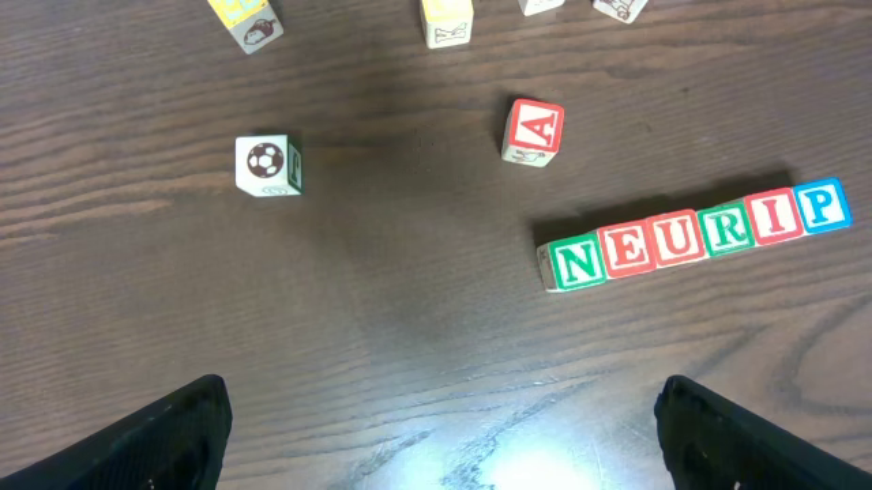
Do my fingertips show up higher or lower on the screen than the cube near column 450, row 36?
Lower

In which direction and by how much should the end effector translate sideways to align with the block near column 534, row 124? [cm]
Right by 5.6 cm

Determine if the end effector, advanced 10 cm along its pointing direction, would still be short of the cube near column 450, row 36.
Yes

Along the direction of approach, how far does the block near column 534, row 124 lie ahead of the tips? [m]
0.194 m

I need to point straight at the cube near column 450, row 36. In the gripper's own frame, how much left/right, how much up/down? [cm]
Right by 0.7 cm, then up by 6.9 cm

